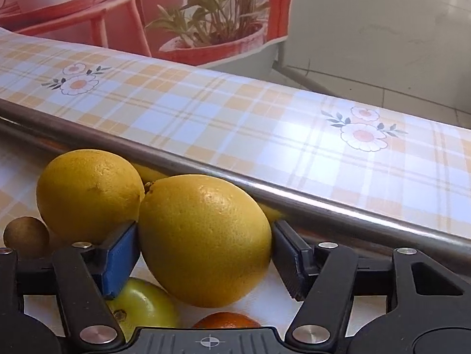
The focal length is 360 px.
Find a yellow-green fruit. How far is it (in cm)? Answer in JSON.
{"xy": [204, 234], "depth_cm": 10.8}
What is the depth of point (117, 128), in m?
0.285
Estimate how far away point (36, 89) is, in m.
0.344
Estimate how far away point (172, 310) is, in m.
0.135
